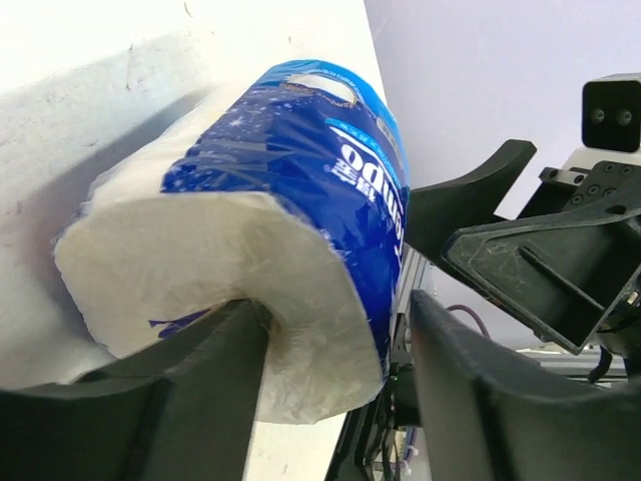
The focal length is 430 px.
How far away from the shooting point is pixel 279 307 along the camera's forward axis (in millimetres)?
126

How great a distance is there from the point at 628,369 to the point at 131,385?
325 millimetres

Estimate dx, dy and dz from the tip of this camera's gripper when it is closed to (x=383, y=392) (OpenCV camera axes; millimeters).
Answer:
(57, 134, 282)

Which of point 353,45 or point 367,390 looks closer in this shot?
point 367,390

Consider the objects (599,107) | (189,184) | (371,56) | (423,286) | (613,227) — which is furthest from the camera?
(423,286)

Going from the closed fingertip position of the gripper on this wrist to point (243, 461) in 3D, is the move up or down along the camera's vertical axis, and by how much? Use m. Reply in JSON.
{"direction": "down", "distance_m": 0.041}

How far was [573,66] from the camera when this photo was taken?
1.575ft

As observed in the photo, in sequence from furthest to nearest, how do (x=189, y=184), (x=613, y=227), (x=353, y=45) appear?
(x=353, y=45) > (x=613, y=227) > (x=189, y=184)

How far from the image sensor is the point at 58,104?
0.529 ft

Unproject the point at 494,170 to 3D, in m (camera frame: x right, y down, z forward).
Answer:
(0.105, -0.042, 0.255)

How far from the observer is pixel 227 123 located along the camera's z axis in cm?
13.5

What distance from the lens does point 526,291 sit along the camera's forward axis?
17.5cm

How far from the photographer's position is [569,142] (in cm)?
52.3

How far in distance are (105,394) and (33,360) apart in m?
0.11

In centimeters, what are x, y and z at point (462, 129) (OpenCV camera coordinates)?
(18.8, -14.7, 56.2)

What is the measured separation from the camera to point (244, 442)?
0.387ft

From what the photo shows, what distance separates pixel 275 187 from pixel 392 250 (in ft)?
0.14

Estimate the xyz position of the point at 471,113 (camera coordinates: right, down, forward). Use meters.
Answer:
(0.196, -0.164, 0.548)

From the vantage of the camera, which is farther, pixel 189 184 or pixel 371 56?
pixel 371 56

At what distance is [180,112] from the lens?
0.22 metres

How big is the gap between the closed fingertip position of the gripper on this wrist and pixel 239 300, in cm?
3.7

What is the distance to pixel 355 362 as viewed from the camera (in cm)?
12.9

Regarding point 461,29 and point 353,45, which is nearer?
point 353,45

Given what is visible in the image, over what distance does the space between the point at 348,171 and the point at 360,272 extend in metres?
0.03

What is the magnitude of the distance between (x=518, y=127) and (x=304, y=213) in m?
0.52

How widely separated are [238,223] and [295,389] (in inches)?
2.42

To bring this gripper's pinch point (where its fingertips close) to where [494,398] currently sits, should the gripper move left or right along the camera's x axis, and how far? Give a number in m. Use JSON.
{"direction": "right", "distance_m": 0.017}
